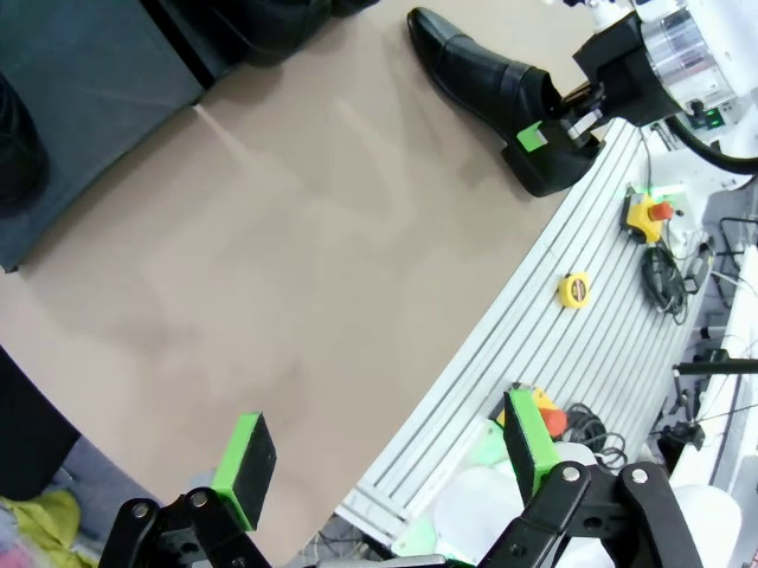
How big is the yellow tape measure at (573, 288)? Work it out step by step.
Actual size ≈ 5.8 cm
Edge pixels: (573, 273), (573, 308)
Apparent size = 308 - 273 = 35 px
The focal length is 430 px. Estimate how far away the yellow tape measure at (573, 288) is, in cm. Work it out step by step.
Depth = focal length · actual size / apparent size = 430 · 5.8 / 35 = 71.3 cm
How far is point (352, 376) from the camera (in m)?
0.398
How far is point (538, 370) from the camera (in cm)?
66.9
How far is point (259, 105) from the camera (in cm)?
37.8
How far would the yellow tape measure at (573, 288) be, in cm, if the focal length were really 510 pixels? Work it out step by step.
Depth = focal length · actual size / apparent size = 510 · 5.8 / 35 = 84.5 cm
